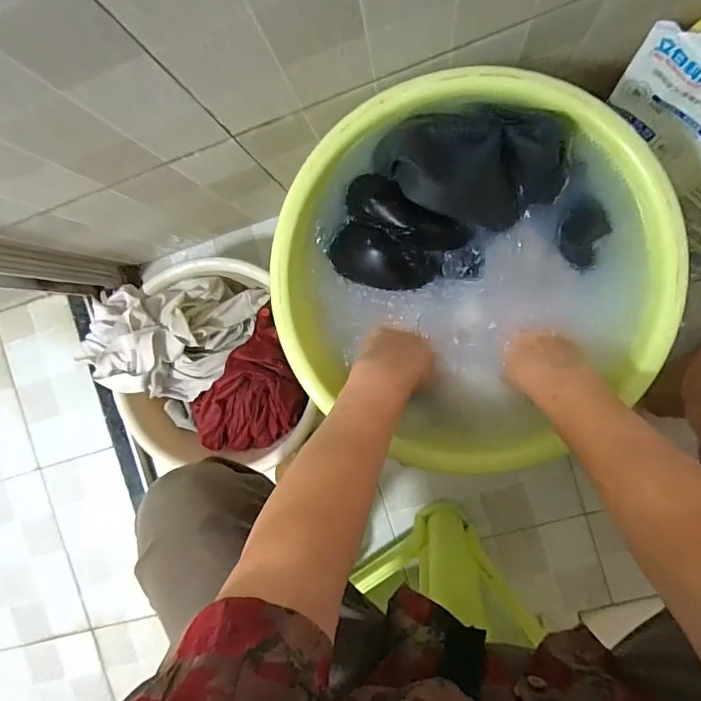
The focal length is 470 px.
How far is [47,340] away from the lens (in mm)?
812

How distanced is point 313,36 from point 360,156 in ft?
0.34

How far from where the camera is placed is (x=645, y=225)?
16.05 inches

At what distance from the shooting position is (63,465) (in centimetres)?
82.1

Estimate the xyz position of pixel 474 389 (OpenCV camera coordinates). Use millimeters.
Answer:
(121, 38, 457)

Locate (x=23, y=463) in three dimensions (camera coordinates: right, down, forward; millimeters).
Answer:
(-587, 203, 838)

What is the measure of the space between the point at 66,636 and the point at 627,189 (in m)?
1.07

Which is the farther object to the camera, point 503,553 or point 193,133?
point 503,553

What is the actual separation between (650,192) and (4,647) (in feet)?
3.94

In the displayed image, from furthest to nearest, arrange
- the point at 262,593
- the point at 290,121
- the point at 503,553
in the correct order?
the point at 503,553 → the point at 290,121 → the point at 262,593

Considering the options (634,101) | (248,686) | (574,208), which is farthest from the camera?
(634,101)

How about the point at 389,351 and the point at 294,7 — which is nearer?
the point at 294,7

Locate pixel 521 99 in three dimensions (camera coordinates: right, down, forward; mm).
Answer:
(149, -220, 408)

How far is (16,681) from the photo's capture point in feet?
2.82

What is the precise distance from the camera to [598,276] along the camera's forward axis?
433 millimetres

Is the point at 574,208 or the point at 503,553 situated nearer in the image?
the point at 574,208

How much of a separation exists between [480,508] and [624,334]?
434mm

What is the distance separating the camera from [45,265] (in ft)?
2.16

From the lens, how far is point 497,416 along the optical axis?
1.492 ft

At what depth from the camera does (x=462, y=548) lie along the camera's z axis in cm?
67.4

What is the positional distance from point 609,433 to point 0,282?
0.73 metres

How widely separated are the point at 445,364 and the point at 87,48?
39.4cm

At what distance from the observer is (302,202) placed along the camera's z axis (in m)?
0.44
